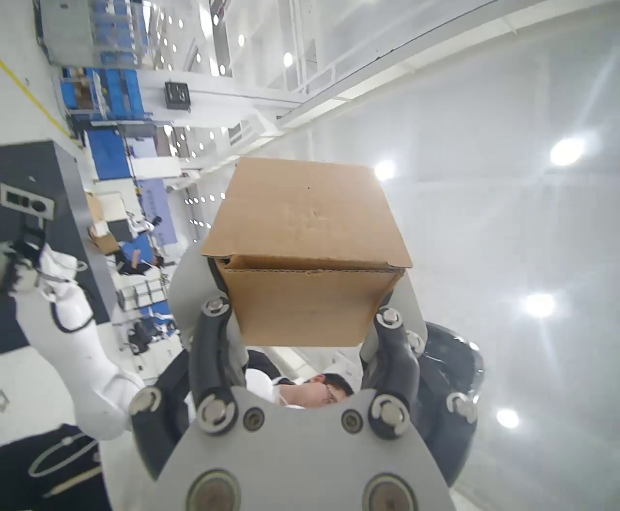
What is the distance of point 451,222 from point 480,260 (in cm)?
99.3

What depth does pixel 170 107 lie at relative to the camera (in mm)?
6284

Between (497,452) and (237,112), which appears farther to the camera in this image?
(237,112)

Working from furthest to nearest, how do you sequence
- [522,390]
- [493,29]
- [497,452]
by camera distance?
[497,452] > [522,390] > [493,29]

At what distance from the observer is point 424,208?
538.3 cm

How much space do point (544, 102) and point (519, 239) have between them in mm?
2322

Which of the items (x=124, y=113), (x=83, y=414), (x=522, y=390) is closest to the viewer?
(x=83, y=414)

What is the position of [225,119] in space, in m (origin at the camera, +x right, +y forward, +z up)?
(-2.462, 7.254, 4.445)

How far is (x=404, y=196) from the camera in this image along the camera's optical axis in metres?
5.77

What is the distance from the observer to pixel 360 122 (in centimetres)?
614.3

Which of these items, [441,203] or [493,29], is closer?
[493,29]

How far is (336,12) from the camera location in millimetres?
5241

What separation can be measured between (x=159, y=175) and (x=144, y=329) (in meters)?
4.85

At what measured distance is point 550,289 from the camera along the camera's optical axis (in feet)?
11.36

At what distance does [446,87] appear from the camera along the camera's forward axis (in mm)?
4430

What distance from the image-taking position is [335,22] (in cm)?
535.9

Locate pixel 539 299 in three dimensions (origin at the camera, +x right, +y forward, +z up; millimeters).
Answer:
(3951, 3592, -687)

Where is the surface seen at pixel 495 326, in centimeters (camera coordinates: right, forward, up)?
(362.7, 417.3, -129.6)

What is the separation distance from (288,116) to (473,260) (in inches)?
248.90

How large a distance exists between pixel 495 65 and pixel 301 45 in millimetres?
5045

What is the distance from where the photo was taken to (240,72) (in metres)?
7.51

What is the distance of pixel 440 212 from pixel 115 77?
8.18m

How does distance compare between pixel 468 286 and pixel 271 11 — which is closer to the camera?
pixel 468 286
